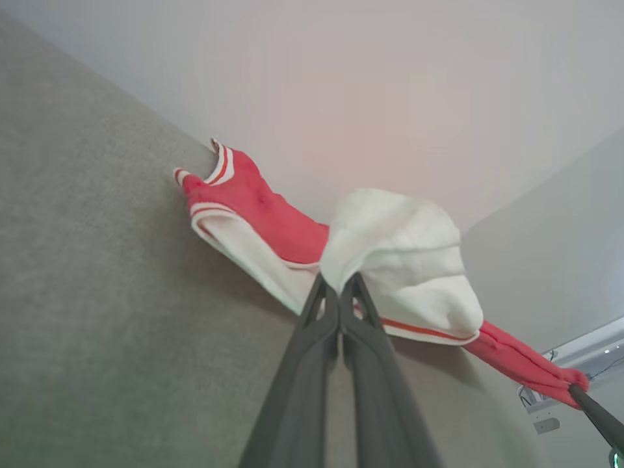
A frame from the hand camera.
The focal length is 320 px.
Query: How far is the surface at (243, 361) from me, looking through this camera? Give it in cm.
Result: 18.1 centimeters
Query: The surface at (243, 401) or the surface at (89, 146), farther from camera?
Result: the surface at (89, 146)
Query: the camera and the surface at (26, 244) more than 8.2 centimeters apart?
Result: yes
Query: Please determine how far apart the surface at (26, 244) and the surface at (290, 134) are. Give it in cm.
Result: 36.6 centimeters
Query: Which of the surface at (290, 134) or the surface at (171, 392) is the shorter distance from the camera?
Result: the surface at (171, 392)
